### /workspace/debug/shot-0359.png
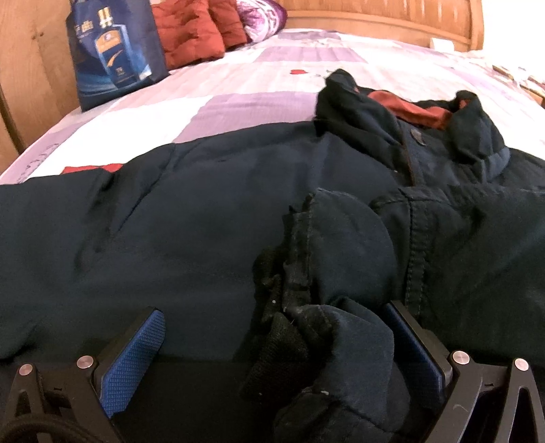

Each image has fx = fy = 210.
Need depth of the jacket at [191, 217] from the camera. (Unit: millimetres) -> ~131 millimeters
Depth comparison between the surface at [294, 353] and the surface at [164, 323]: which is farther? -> The surface at [164, 323]
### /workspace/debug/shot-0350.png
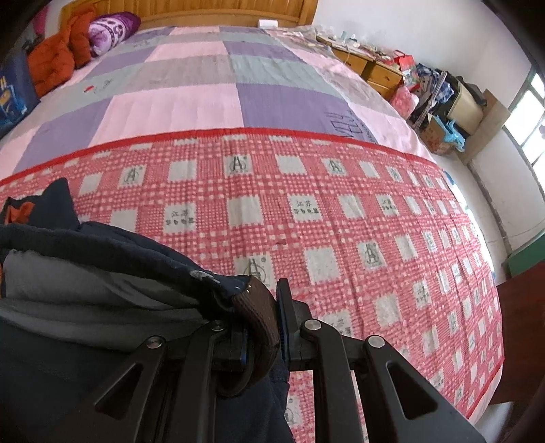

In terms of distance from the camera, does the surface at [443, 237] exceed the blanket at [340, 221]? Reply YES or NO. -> YES
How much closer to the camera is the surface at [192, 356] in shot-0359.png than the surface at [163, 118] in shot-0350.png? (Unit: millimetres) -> 200 millimeters
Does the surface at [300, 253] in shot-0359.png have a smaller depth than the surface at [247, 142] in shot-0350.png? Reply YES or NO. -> YES
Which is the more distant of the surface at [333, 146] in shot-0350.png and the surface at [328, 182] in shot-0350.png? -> The surface at [333, 146] in shot-0350.png
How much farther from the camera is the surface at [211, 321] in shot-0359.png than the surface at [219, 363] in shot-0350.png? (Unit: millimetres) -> 34 millimeters
